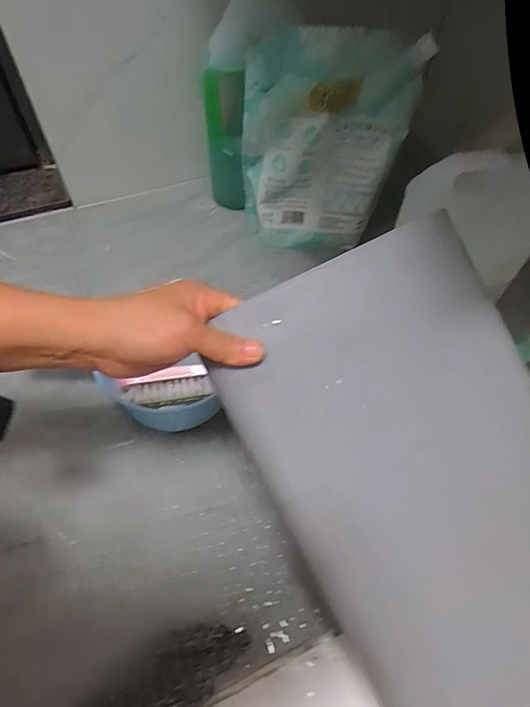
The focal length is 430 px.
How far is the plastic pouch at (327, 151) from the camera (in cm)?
58.9
